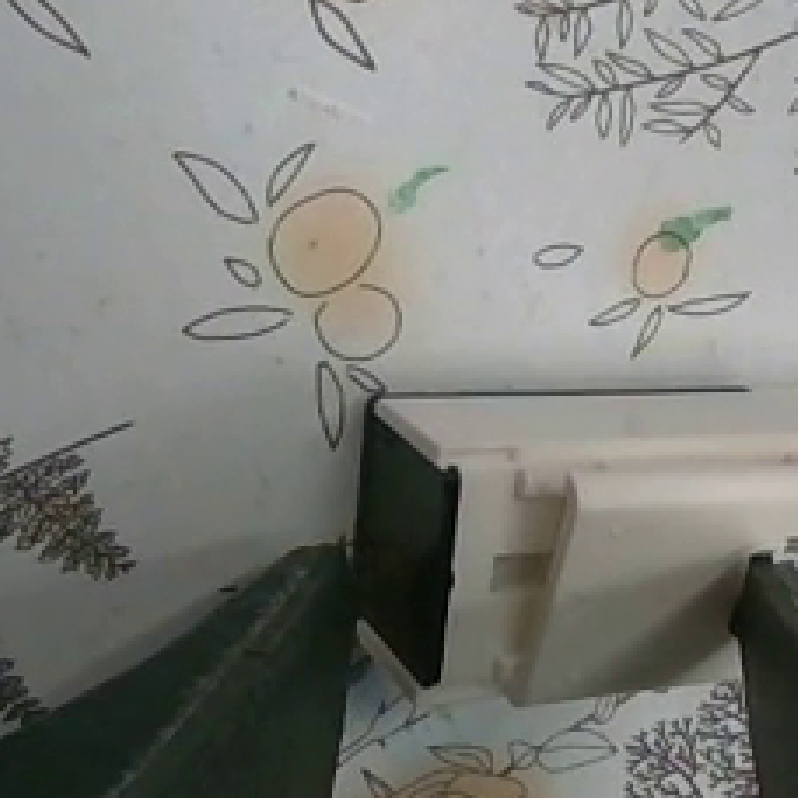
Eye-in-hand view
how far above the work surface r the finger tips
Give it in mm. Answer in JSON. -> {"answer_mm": 20}
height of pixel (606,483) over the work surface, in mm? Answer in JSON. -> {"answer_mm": 28}
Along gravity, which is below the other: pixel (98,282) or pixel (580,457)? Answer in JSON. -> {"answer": "pixel (98,282)"}
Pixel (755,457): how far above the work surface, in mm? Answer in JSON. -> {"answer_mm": 23}
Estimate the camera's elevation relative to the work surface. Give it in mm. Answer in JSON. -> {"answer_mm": 140}
